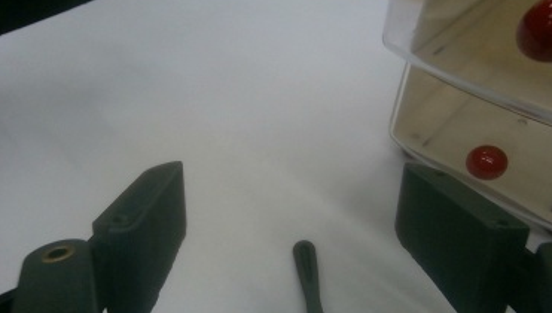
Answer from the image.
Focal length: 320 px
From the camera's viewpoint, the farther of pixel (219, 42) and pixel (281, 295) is pixel (219, 42).
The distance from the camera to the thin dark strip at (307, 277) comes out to 18.6 cm.
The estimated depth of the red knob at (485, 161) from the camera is 16.2 cm.
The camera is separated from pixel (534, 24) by 9.0 cm.
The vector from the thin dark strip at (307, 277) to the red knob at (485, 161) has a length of 11.1 cm.
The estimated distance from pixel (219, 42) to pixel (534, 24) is 33.0 cm.
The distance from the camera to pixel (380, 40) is 35.8 cm.
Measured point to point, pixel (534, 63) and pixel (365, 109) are 17.9 cm apart.
